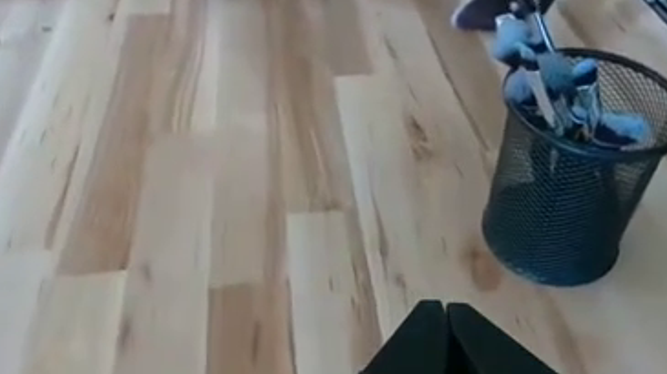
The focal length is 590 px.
Distance of the brushes at pixel (552, 77) relative to pixel (212, 323) (cm)? No need to be exact.
=> roughly 21 cm
how far away is the brushes at pixel (552, 77) from the camera in this shot
Measure in cm. No need to be exact.
=> roughly 26 cm
How far is pixel (543, 347) from where the picture was taken (cm)? No need to be exact.
=> roughly 29 cm
So how much further back is pixel (99, 51) than pixel (212, 323), then (cm)? No need to be exact.
=> roughly 20 cm
Estimate depth: pixel (384, 205). Measure in cm. No need to be exact.
=> roughly 37 cm
Please report the distance between the lens and pixel (276, 72). Measure in cm. No need to be exact.
=> roughly 48 cm
How distant is pixel (99, 51) from pixel (384, 205) (cm)? No need to be exact.
=> roughly 28 cm
